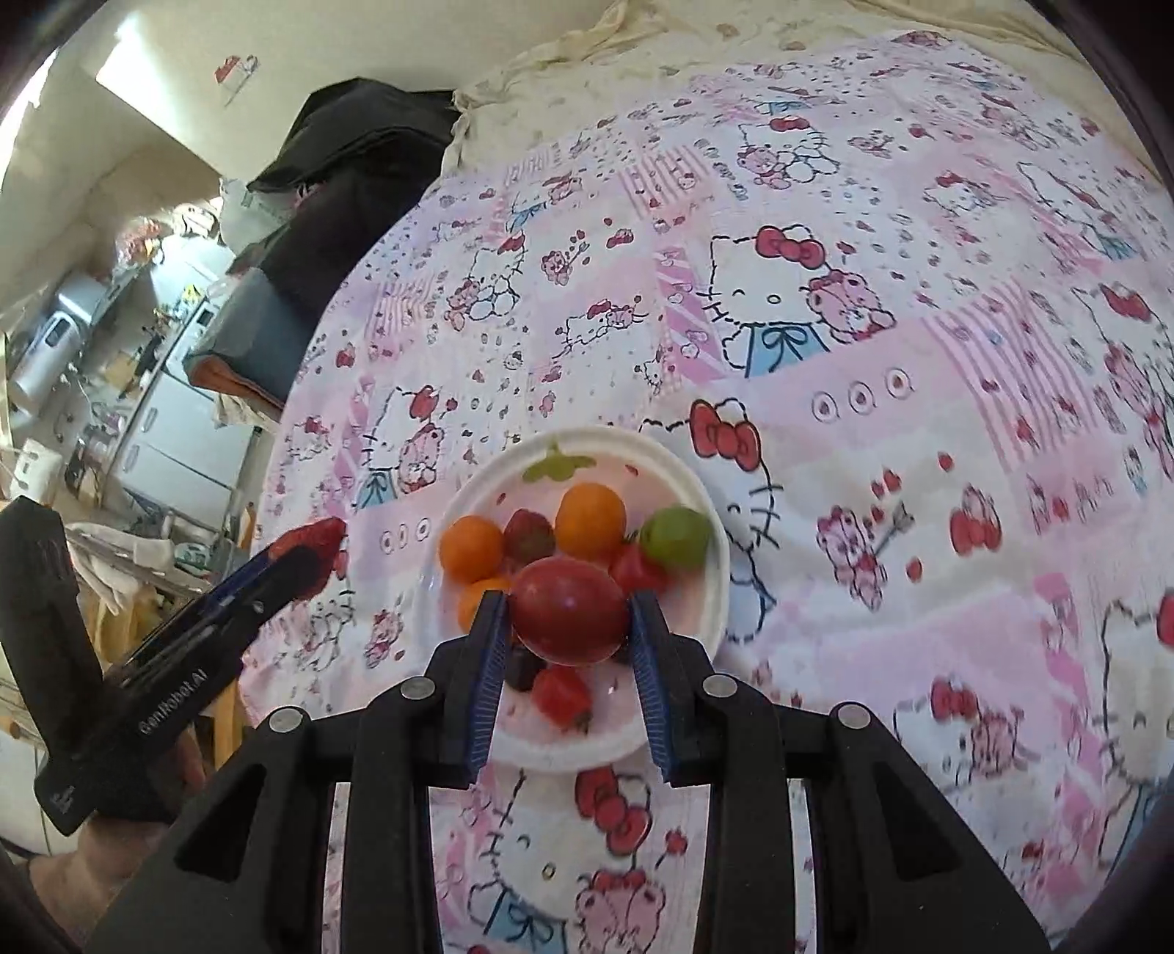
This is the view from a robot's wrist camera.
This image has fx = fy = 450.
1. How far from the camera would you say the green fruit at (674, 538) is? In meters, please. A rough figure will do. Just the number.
0.20
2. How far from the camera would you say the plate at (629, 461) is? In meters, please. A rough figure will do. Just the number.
0.26
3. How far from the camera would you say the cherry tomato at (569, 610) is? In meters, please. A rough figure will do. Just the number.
0.11
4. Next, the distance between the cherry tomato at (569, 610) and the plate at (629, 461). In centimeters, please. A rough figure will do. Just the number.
16
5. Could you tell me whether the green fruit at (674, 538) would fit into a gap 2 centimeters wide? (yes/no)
no
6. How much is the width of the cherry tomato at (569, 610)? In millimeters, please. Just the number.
31
